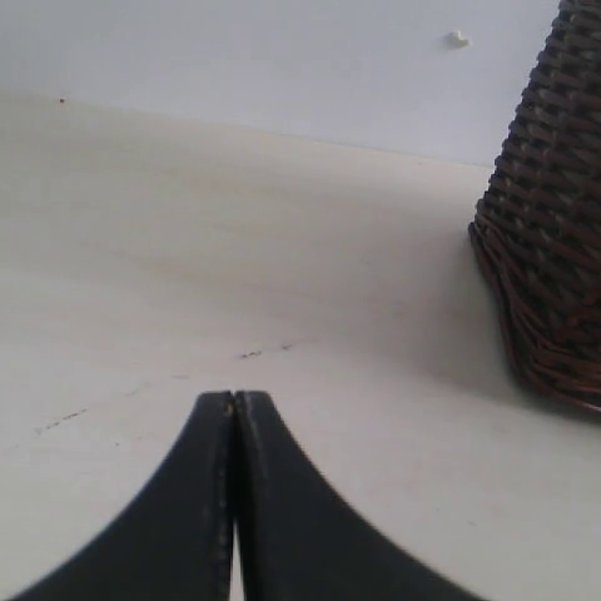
Query: Along the approach axis only, how far from the fingertips to the basket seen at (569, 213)? Reply in plain English.
Result: Still 9.5 inches.
Query: How far should you strafe to line up with the basket? Reply in plain English.
Result: Best guess: 7.5 inches right.
